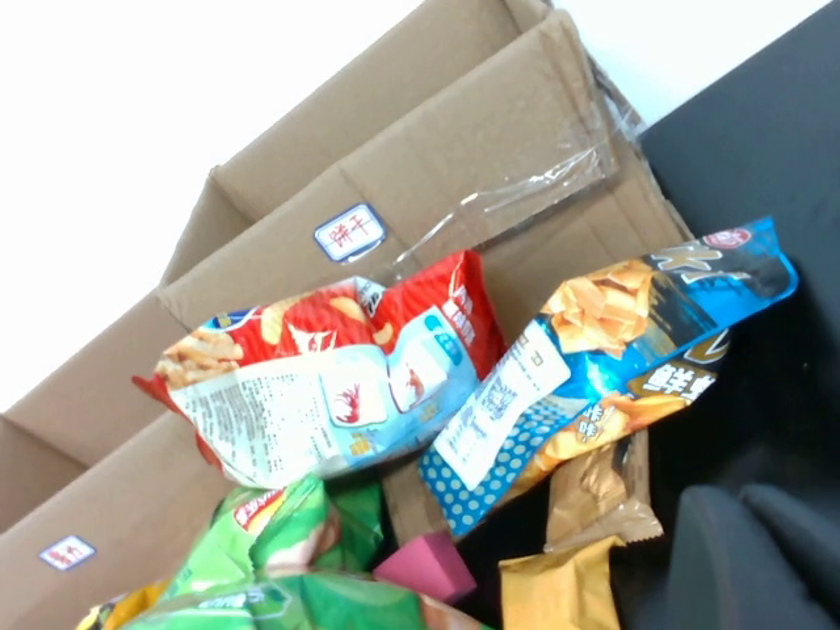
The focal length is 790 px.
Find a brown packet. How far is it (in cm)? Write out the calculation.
Pixel: (599, 499)
Edges: (551, 500), (649, 484)
Span in pixels = √((649 - 551)² + (500 - 484)²) = 99 px
Real span ≈ 4.8 cm
Depth = focal length × real span / span in pixels = 790 × 4.8 / 99 = 38.3 cm
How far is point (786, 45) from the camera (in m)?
0.545
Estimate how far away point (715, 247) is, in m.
0.411
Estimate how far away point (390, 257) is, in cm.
43.8
